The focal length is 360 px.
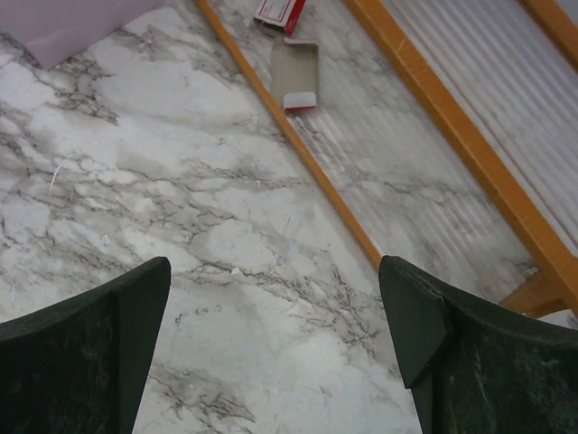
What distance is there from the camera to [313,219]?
36.0 centimetres

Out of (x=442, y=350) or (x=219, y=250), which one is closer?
(x=442, y=350)

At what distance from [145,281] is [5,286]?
271mm

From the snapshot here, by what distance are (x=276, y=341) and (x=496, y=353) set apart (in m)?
0.278

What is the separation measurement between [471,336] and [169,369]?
0.959 feet

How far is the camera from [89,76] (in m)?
0.362

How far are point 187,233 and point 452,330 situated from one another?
0.943 ft

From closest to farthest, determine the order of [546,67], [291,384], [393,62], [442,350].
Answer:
[442,350], [393,62], [291,384], [546,67]

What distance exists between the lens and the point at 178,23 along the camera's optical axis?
39.2 centimetres

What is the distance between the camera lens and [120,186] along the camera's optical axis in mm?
340

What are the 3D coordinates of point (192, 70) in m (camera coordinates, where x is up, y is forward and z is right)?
(0.159, 0.380, -0.105)

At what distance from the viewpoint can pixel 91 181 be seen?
13.25 inches

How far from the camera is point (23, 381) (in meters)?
0.065

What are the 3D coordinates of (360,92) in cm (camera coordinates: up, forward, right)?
(14.3, 40.4, 8.0)

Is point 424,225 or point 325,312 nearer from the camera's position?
point 325,312

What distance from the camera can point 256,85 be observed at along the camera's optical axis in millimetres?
360

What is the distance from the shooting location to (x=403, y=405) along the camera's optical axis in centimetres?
32.9

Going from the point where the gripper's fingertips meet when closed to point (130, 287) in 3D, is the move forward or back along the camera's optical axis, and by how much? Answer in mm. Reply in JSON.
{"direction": "back", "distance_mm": 39}

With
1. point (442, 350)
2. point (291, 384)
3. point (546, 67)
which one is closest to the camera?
point (442, 350)

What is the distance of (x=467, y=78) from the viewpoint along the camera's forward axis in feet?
1.385

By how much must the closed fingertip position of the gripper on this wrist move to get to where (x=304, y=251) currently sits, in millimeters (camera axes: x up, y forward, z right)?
(-14, 201, 21)

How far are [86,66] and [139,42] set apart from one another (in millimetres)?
61

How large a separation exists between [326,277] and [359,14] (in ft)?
0.732

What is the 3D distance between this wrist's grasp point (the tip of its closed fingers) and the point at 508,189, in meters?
0.160

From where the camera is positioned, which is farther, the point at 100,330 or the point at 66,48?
the point at 66,48

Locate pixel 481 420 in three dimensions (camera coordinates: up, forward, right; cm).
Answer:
(-4.4, 7.6, 4.2)

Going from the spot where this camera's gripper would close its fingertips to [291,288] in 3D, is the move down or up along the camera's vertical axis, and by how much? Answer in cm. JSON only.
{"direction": "down", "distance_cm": 4.9}
